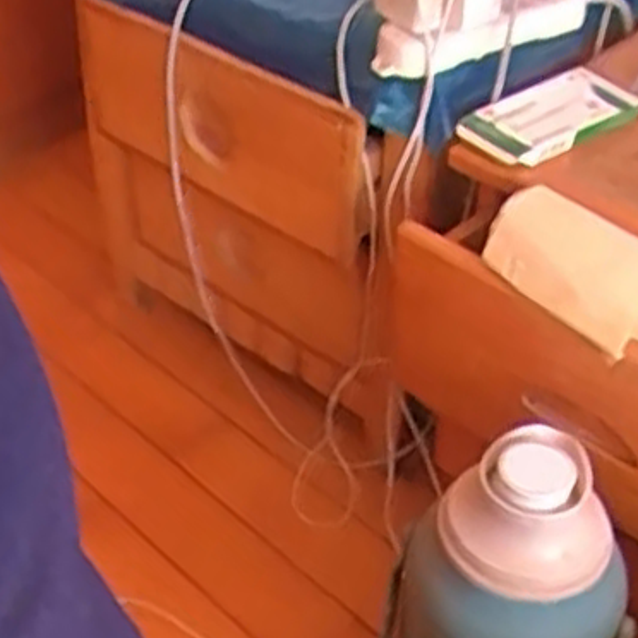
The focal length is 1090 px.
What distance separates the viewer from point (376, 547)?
1.127 meters

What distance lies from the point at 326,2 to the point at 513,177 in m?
0.259

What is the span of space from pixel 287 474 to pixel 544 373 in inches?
18.98

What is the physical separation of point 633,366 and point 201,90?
51.4cm

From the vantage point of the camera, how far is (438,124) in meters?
0.902

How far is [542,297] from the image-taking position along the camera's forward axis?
0.776m

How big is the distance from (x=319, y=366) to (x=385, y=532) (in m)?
0.191

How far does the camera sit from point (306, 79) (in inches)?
37.89

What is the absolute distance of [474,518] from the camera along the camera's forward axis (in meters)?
0.726

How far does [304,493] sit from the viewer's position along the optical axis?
1209 mm

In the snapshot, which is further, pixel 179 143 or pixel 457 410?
pixel 179 143

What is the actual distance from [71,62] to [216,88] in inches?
15.02

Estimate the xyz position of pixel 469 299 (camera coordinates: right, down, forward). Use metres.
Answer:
(0.114, -0.015, 0.843)

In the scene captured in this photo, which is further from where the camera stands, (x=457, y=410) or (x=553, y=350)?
(x=457, y=410)

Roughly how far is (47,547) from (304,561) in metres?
0.891

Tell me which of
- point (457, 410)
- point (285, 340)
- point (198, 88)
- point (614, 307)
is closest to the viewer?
point (614, 307)

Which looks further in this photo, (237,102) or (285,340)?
(285,340)

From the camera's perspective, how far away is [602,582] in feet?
2.335

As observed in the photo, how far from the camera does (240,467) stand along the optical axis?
1271 mm

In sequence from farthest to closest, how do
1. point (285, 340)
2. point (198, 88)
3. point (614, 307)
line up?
1. point (285, 340)
2. point (198, 88)
3. point (614, 307)

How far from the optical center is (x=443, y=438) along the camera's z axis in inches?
42.65

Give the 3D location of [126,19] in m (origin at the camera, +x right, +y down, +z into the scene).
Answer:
(-0.193, -0.300, 1.087)

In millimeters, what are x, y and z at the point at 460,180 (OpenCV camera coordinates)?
(120, -117, 935)
